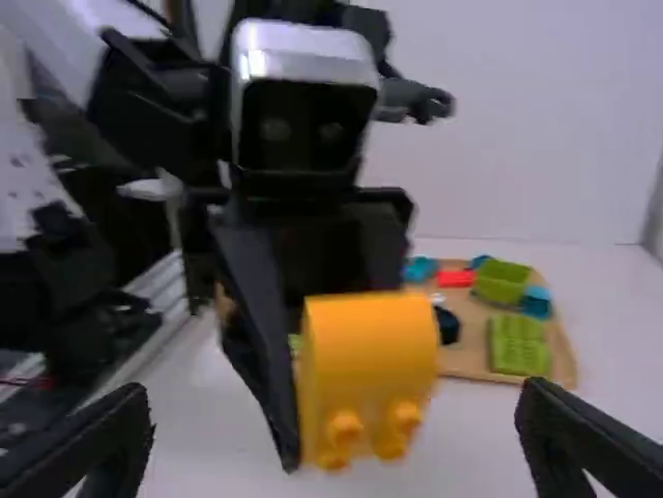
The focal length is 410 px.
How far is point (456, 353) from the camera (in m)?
0.48
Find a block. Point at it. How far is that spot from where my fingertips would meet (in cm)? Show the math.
Where the fingertips would meet: pixel (335, 402), depth ≈ 9.5 cm
Block: pixel (370, 359), depth ≈ 9.4 cm
Forward = object depth - fingertip depth = 9.4 - 9.5 = -0.1 cm
Right of the fingertips ≈ 0.8 cm
Down from the fingertips ≈ -1.0 cm
Distance = √(forward² + right² + down²) = √((-0.1)² + 0.8² + (-1.0)²) = 1.3 cm
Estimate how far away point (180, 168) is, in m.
0.22
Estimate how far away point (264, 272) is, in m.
0.14
